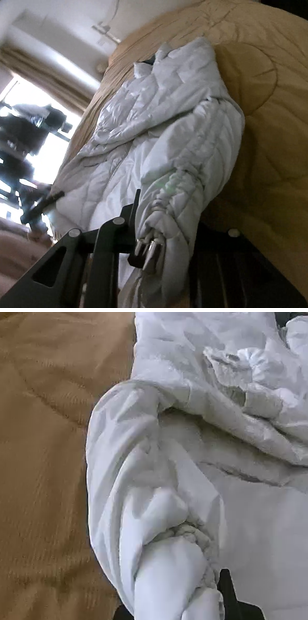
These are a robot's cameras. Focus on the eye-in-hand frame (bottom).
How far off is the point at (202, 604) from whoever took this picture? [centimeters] 8.8 cm
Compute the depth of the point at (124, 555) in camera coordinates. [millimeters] 107 mm
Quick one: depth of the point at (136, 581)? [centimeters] 10.1 cm
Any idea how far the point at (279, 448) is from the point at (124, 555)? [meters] 0.185 m
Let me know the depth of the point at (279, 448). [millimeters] 247 mm
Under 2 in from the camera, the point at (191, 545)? no
